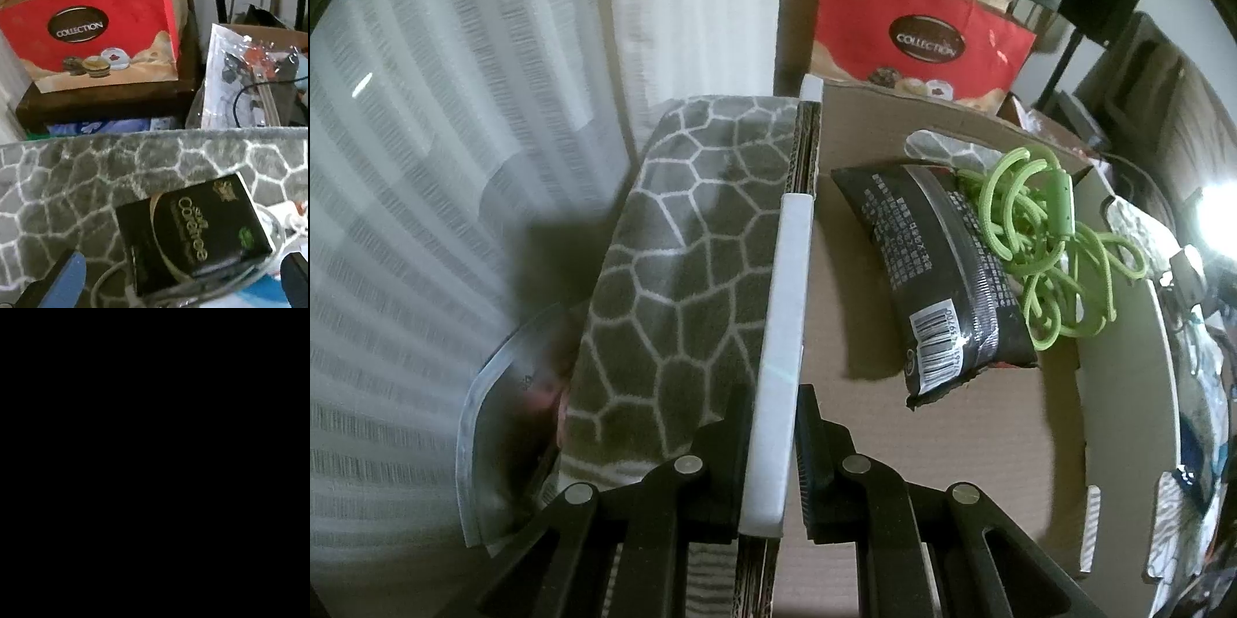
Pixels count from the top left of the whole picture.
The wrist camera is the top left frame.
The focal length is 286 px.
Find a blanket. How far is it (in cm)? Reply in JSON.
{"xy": [41, 192], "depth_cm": 21.6}
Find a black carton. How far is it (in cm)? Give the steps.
Position in the image: (195, 234)
Edge pixels: (127, 255), (258, 217)
Span in the image = √((258 - 127)² + (255 - 217)²) = 136 px
Actual span ≈ 6.9 cm
Depth = focal length × actual span / span in the image = 286 × 6.9 / 136 = 14.5 cm
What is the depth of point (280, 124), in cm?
43.0
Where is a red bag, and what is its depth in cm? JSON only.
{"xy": [92, 29], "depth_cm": 43.5}
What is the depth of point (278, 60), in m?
0.496
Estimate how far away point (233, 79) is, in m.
0.478
